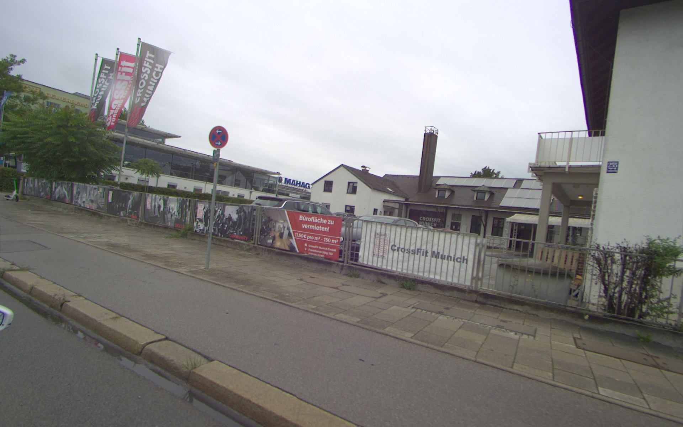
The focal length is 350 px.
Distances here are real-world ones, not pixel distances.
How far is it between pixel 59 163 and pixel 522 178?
1812 inches

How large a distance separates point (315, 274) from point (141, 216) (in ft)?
27.3

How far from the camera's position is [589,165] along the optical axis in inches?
371

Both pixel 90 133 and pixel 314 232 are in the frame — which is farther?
pixel 90 133

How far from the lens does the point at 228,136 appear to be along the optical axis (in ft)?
21.3

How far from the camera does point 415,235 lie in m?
7.09

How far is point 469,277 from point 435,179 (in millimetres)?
46307

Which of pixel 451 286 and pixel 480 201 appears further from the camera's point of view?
pixel 480 201

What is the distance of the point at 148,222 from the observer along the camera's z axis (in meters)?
12.1

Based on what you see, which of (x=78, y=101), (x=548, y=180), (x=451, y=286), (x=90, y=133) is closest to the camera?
(x=451, y=286)

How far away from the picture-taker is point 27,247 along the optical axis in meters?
7.68

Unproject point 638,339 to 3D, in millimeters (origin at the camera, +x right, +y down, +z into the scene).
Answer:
(4212, 1602, 5004)

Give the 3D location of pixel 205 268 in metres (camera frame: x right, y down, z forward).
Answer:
(-2.72, 0.87, 6.92)

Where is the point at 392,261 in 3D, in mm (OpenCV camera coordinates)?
(1031, 766, 7370)

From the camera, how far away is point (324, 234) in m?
8.17

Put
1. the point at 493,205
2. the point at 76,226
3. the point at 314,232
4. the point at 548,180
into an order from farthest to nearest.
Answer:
1. the point at 493,205
2. the point at 76,226
3. the point at 548,180
4. the point at 314,232

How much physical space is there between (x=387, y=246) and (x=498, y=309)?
2431 mm

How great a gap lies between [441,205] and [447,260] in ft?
109

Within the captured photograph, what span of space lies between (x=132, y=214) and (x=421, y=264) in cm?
1089

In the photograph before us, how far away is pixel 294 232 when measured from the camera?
867cm

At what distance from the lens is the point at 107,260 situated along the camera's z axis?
6.98 meters

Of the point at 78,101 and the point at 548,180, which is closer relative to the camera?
the point at 548,180

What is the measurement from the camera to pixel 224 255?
884 centimetres
